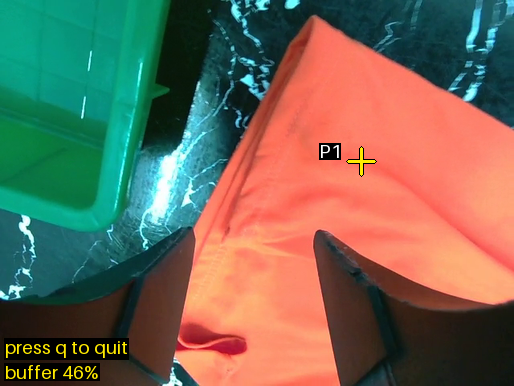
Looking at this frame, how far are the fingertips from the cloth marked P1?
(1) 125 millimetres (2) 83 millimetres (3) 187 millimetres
2
